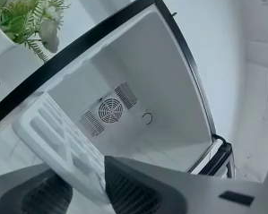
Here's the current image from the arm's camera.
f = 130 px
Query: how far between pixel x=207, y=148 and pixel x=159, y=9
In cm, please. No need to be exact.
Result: 35
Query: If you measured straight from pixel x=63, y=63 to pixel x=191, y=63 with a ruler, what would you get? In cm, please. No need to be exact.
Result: 23
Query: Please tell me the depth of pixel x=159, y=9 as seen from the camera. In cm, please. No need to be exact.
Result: 21
